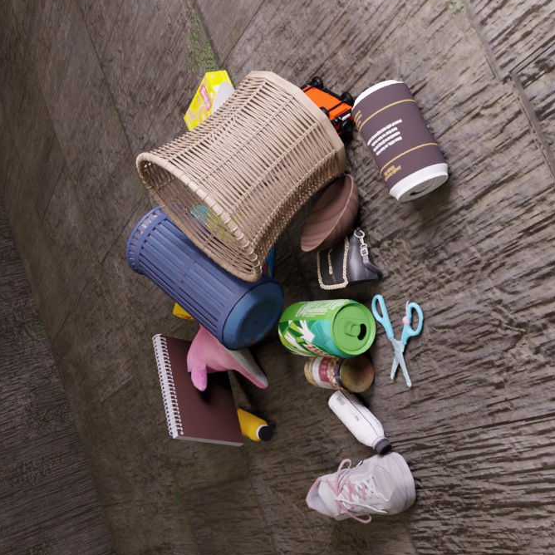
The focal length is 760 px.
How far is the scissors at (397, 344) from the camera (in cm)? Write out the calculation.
Edge pixels: (408, 301), (394, 378)
True span across the line of sight ~ 10.7 cm
Span in pixels = sqrt((408 - 394)**2 + (378 - 301)**2) = 78 px
Distance from the camera = focal length * true span / span in pixels = 760 * 10.7 / 78 = 104.3 cm
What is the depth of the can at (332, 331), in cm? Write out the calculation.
Edge pixels: (277, 328), (376, 328)
True span across the line of sight ~ 14.5 cm
Span in pixels = 376 - 277 = 99 px
Distance from the camera = focal length * true span / span in pixels = 760 * 14.5 / 99 = 111.3 cm
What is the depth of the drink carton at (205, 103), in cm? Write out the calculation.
Edge pixels: (228, 74), (183, 119)
True span across the line of sight ~ 10.9 cm
Span in pixels = sqrt((228 - 183)**2 + (119 - 74)**2) = 64 px
Distance from the camera = focal length * true span / span in pixels = 760 * 10.9 / 64 = 129.4 cm
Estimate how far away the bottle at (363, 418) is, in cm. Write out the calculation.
Edge pixels: (334, 392), (388, 452)
True span across the line of sight ~ 11.9 cm
Span in pixels = sqrt((388 - 334)**2 + (452 - 392)**2) = 81 px
Distance from the camera = focal length * true span / span in pixels = 760 * 11.9 / 81 = 111.7 cm
